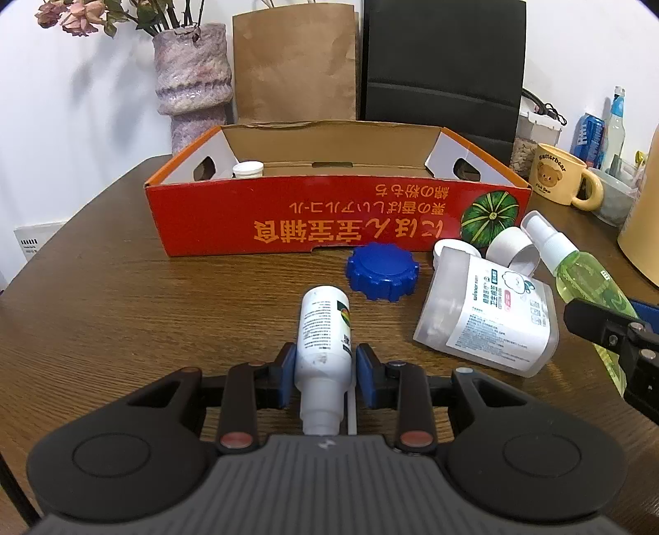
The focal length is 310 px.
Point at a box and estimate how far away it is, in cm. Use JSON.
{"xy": [337, 182], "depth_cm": 21.7}
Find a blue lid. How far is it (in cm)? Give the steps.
Pixel: (378, 270)
Endpoints: (345, 269), (418, 274)
Apparent span = sqrt((418 - 345)^2 + (274 - 269)^2) = 73 px
True span: about 5.4 cm
Depth = focal length * true span / apparent span = 310 * 5.4 / 73 = 22.9 cm
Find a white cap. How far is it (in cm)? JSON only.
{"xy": [552, 244], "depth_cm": 14.7}
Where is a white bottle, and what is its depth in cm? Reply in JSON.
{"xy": [323, 363], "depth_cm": 13.5}
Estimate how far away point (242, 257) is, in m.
0.256
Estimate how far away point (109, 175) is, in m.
0.592
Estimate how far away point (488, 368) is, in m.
0.167
